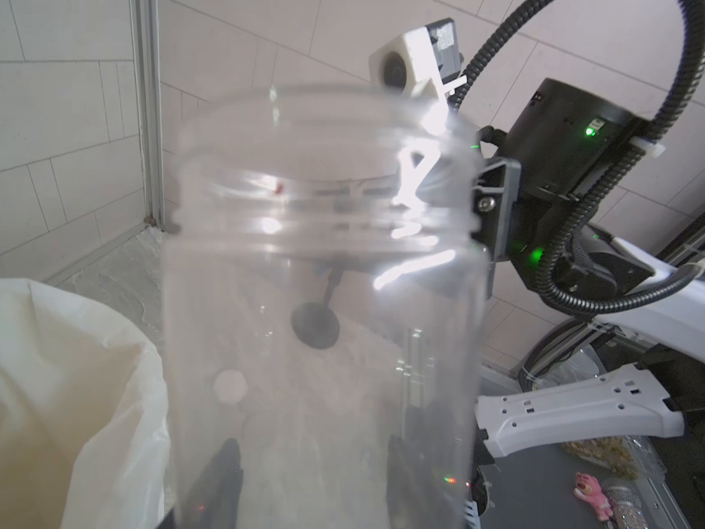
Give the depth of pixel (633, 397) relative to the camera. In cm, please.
37.0 cm
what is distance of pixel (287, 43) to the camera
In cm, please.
52.4 cm
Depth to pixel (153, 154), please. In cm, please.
64.0 cm
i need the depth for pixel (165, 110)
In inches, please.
23.9 in
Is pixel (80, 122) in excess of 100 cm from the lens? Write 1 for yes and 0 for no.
0
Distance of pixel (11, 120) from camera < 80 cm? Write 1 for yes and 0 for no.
1
